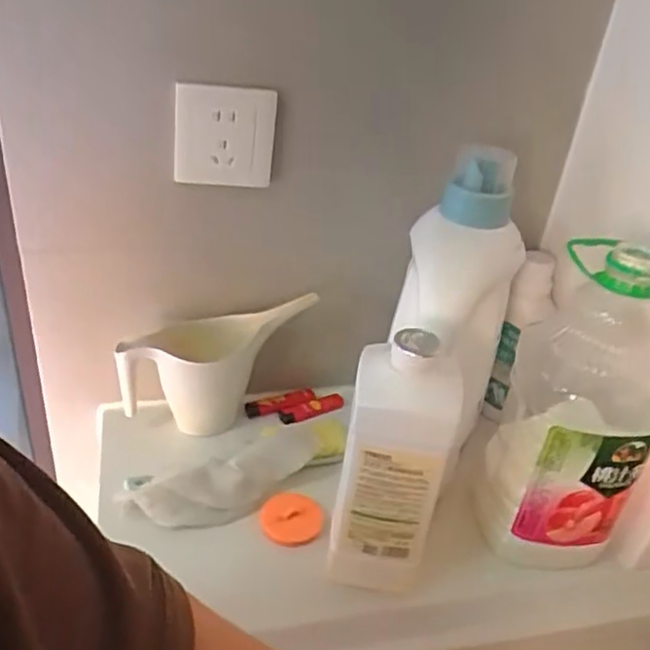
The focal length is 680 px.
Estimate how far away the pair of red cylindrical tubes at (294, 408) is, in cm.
75.1
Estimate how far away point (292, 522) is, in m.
0.61
